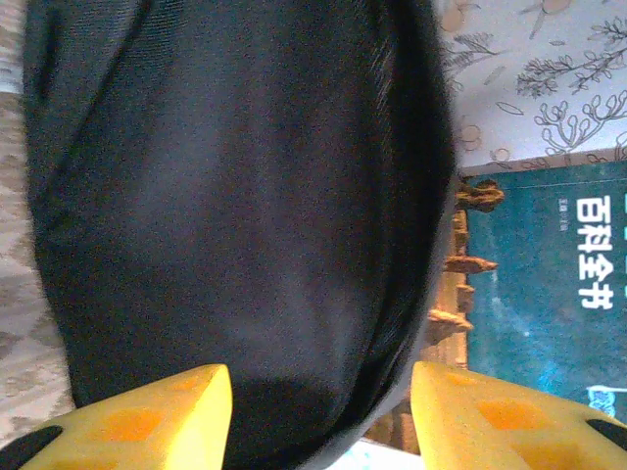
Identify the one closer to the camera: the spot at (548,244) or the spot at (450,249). spot at (548,244)
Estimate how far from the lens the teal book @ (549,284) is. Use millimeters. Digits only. 182
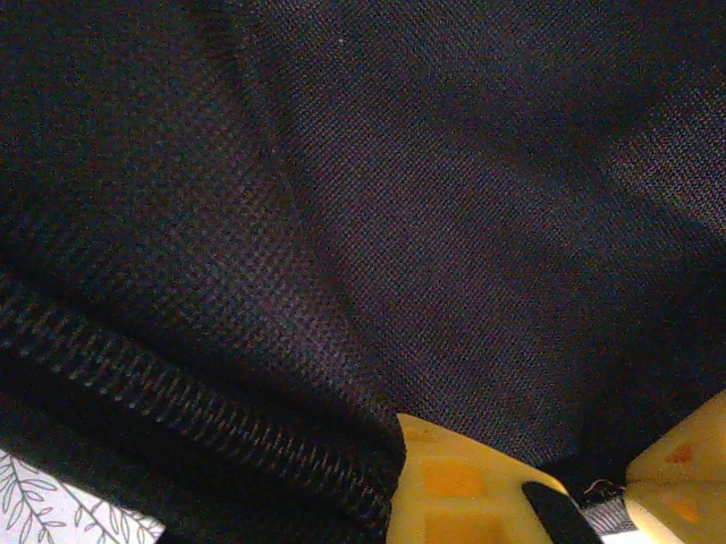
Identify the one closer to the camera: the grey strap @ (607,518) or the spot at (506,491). spot at (506,491)
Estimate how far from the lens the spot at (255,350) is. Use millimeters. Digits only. 71
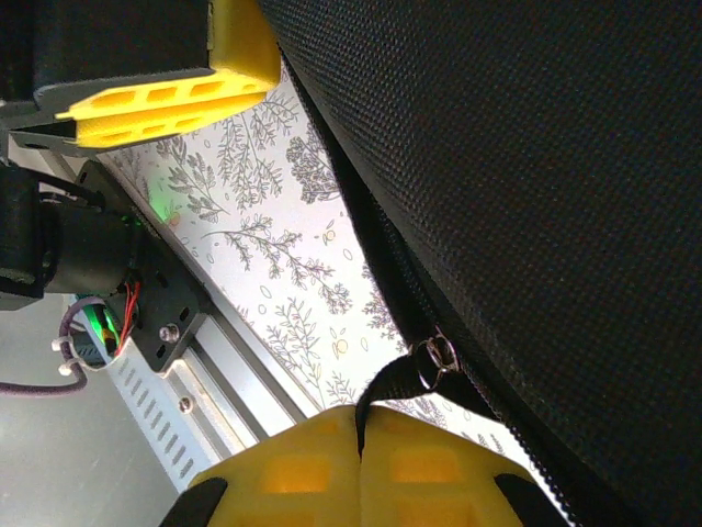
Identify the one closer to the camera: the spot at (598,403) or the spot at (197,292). spot at (598,403)
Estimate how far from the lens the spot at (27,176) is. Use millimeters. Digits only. 252
